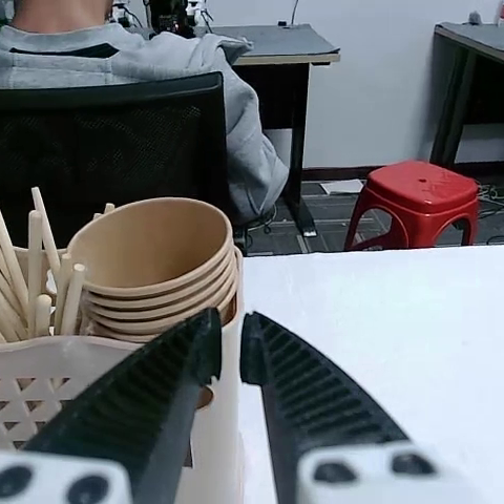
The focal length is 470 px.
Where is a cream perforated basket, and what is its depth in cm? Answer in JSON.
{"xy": [0, 403], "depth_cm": 22.0}
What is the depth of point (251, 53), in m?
1.519
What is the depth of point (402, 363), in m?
0.394
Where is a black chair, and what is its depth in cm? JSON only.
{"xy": [74, 138], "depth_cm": 57.9}
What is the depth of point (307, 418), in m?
0.091
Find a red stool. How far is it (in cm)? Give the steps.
Pixel: (408, 201)
Edges: (355, 206), (477, 202)
Size in the image = sqrt((477 - 355)^2 + (206 - 202)^2) = 122 px
Actual size ≈ 33.5 cm
Distance = focal length * actual size / size in the image = 470 * 33.5 / 122 = 129.1 cm
